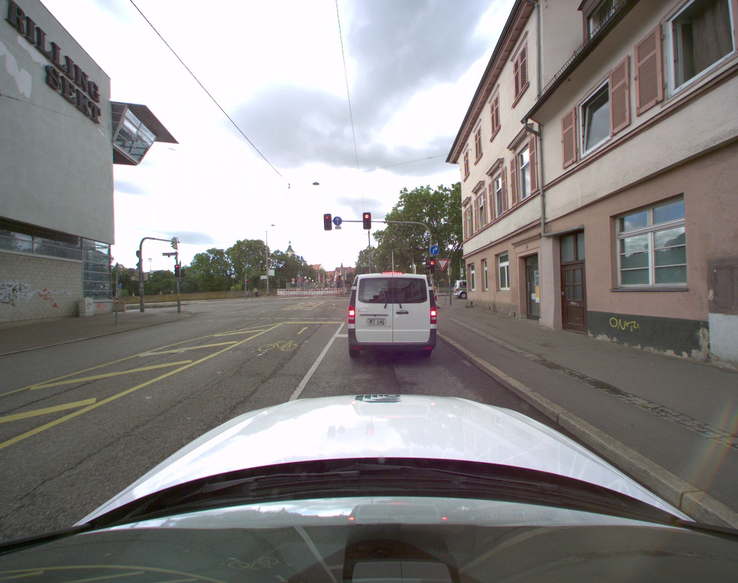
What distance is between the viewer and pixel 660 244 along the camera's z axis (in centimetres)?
583

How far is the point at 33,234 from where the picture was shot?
14015mm

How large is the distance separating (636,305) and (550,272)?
10.2ft

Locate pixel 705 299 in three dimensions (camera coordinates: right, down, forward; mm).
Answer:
(5856, 168, 4883)

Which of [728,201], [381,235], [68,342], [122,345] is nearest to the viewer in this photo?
[728,201]

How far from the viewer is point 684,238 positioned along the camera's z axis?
5199 mm

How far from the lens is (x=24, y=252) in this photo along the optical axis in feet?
44.8

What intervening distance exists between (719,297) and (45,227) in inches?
935

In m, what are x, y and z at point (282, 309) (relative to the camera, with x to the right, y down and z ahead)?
(-6.17, 1.31, 18.50)

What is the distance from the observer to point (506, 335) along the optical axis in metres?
8.23

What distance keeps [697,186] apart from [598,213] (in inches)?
85.0

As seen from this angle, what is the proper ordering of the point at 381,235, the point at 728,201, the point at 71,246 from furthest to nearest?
the point at 381,235
the point at 71,246
the point at 728,201

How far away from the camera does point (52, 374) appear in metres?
5.23

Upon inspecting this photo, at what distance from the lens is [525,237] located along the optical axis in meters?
10.4

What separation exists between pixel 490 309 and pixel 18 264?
2337 centimetres

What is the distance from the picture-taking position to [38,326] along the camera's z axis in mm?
12918

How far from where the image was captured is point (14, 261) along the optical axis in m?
13.0

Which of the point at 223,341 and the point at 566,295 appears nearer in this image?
the point at 223,341

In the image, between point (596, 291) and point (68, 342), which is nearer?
point (596, 291)

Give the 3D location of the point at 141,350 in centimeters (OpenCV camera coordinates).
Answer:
(-609, 157, 721)

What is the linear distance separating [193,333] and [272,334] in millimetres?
2933

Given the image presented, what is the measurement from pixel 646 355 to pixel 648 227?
2742 millimetres
